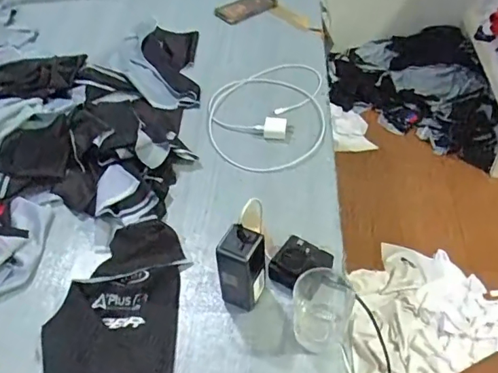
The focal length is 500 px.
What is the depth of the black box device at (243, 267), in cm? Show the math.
Edge pixels: (240, 224), (240, 308)
True size ≈ 11.9 cm
Size in the image = 308 - 224 = 84 px
Distance from the camera = focal length · true size / size in the image = 500 · 11.9 / 84 = 70.8 cm
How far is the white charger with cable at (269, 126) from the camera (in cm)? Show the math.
Edge pixels: (206, 122), (328, 122)
True size ≈ 25.4 cm
Size in the image = 328 - 206 = 122 px
Distance from the camera = focal length · true size / size in the image = 500 · 25.4 / 122 = 104.1 cm
